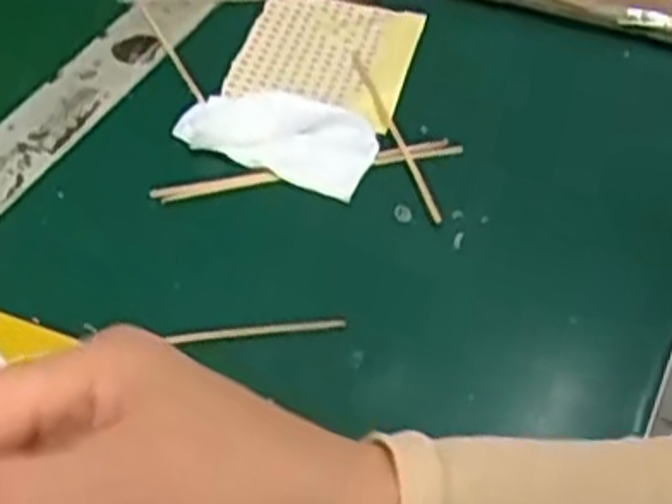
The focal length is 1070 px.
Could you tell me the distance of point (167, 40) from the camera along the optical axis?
62.6cm

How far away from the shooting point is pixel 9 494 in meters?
0.243

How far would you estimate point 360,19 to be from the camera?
2.108 ft

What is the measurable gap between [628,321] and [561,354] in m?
0.066

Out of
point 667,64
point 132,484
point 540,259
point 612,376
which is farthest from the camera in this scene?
point 612,376

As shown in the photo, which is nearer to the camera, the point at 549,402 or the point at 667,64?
the point at 667,64

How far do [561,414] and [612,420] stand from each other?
5.9cm

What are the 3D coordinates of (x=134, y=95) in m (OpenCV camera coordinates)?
(-0.105, -0.081, 0.584)

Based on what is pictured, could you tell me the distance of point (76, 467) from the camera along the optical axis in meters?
0.244

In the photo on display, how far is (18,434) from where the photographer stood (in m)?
0.260

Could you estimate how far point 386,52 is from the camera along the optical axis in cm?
62.4

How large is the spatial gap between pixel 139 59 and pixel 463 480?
0.402 metres

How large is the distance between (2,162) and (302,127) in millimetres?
145

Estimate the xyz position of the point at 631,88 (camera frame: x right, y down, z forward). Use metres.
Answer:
(0.187, -0.104, 0.676)

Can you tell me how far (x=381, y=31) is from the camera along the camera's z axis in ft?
2.067

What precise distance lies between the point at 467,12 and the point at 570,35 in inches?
2.69

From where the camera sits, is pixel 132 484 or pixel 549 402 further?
pixel 549 402

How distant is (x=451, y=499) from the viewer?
0.863 ft

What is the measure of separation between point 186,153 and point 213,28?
0.395 feet

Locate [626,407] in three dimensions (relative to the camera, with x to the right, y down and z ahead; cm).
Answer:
(27.2, 14.5, 98.0)

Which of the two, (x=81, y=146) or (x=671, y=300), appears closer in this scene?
(x=81, y=146)

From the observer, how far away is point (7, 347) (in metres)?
0.449

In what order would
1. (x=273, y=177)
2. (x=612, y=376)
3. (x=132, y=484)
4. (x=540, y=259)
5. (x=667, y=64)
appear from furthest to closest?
(x=612, y=376), (x=540, y=259), (x=667, y=64), (x=273, y=177), (x=132, y=484)
